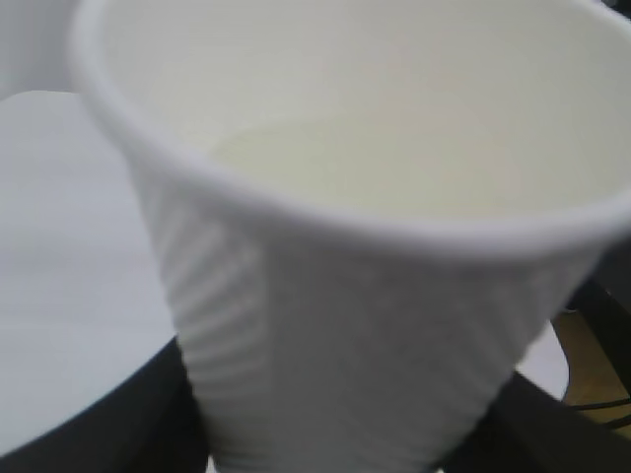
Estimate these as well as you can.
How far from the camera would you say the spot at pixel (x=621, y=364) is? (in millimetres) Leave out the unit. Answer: 292
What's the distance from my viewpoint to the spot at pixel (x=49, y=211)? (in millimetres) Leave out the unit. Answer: 412
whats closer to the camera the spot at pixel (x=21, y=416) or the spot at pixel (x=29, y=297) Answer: spot at pixel (x=21, y=416)
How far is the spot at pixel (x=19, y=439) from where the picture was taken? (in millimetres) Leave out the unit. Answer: 250
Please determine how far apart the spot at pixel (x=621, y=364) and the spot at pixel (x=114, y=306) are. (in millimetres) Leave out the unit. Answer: 321
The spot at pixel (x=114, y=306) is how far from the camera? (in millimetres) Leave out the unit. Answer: 328
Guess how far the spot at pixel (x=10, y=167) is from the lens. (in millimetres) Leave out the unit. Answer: 465
